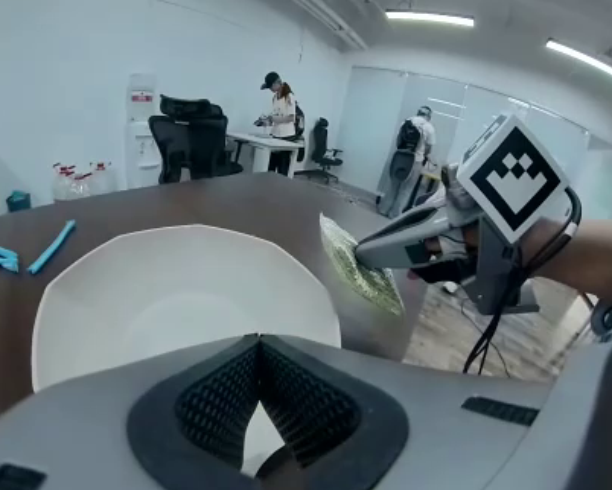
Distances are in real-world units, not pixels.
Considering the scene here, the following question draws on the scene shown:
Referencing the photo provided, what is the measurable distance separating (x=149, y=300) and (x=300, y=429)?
0.943 ft

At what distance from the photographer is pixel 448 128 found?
4.047 m

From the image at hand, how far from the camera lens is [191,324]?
0.275 meters

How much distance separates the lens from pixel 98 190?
1487 mm

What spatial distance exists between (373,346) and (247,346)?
1.006 feet

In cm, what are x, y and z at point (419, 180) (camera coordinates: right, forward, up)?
(188.9, 365.3, 102.2)

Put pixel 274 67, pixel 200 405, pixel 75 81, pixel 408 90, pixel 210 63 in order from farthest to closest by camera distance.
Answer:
pixel 408 90, pixel 274 67, pixel 210 63, pixel 75 81, pixel 200 405

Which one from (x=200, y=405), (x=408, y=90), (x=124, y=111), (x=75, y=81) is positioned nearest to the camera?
(x=200, y=405)

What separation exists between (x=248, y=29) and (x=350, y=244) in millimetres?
3771

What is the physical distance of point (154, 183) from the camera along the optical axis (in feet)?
6.855

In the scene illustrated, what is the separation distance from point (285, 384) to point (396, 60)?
234.07 inches

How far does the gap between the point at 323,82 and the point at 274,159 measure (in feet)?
8.672

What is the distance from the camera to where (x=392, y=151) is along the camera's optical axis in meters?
4.707

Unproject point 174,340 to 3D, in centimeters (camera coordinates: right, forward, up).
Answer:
(-15.9, 24.9, -12.4)

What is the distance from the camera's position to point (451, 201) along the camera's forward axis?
7.40 inches

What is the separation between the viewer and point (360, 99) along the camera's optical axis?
4.696 meters

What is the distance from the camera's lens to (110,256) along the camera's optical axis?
9.26 inches

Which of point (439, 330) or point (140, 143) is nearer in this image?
point (439, 330)

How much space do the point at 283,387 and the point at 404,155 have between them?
12.453 feet

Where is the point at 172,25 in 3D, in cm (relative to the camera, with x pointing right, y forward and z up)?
(-133.9, 160.1, 244.2)

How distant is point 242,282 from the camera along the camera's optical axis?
33.2 centimetres

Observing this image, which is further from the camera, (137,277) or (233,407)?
(137,277)

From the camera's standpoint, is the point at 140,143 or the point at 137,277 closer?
the point at 137,277
